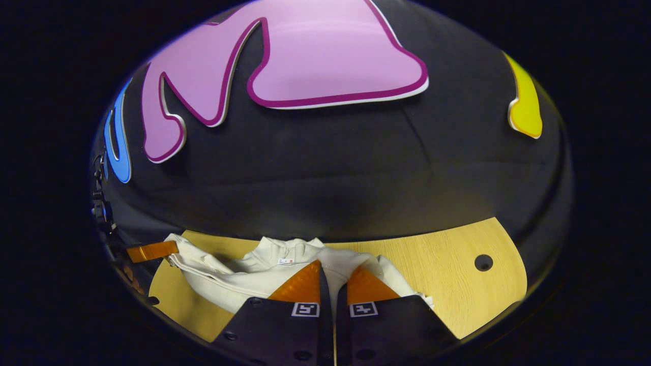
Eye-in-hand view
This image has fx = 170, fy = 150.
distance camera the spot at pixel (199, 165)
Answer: 19.4 cm
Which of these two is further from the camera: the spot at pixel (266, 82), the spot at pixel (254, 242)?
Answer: the spot at pixel (254, 242)
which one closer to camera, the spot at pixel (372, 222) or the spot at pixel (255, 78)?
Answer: the spot at pixel (255, 78)
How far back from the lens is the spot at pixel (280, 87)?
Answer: 11.8 cm
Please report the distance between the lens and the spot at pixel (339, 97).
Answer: 12.6 cm
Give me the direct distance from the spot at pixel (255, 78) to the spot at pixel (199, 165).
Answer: 17.5 cm
